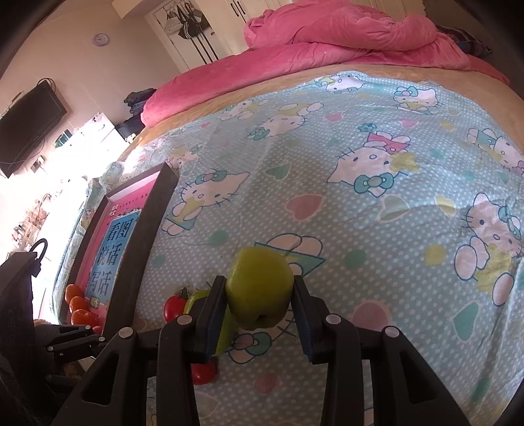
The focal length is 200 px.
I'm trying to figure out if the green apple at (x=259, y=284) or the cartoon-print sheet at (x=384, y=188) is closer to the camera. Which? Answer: The green apple
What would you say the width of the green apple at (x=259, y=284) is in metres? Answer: 0.035 m
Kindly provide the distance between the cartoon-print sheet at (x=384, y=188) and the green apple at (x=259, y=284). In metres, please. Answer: 0.145 m
